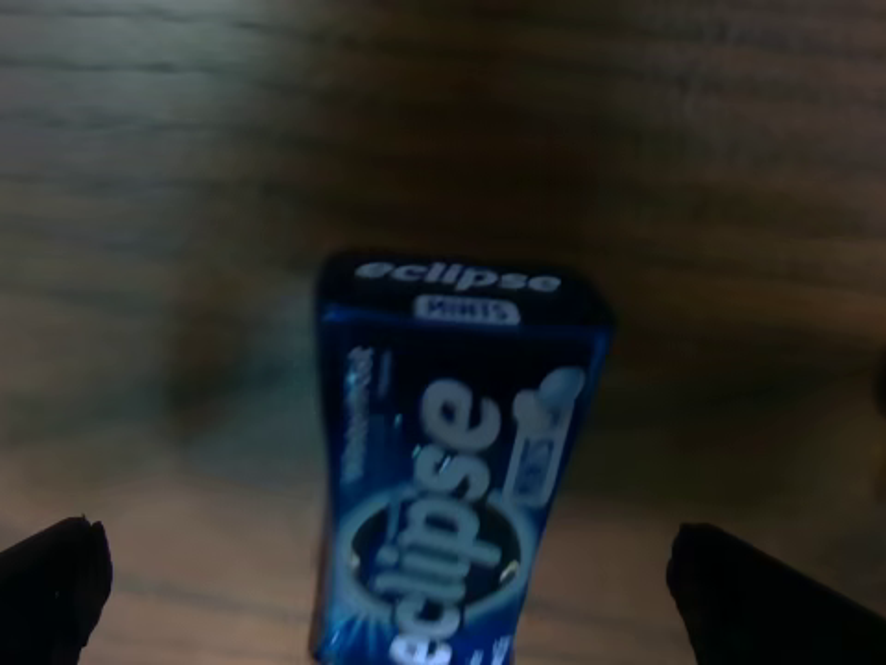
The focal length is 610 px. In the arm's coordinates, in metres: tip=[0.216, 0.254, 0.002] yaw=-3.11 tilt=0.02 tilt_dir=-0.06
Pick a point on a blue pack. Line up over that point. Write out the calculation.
Blue pack: at (458, 484)
Spot straight below the gripper: (397, 524)
Error right in the image ≈ 0.009 m
Error up in the image ≈ 0.013 m
Image right, in the arm's axes = (cos(yaw), sin(yaw)) = (cos(-3.11), sin(-3.11)) = (-1.000, -0.032)
Image up, in the arm's axes = (-sin(yaw), cos(yaw)) = (0.032, -1.000)
Move = error right * image right + error up * image up = 0.009 * (-1.000, -0.032) + 0.013 * (0.032, -1.000) = (-0.009, -0.013) m
Target = tip + move = (0.216, 0.254) + (-0.009, -0.013) = (0.207, 0.241) m
Distance to move = sqrt((-0.009)^2 + (-0.013)^2) = 0.016 m
Lined up to begin with (within 0.02 m)? 0.016 < 0.02, so yes
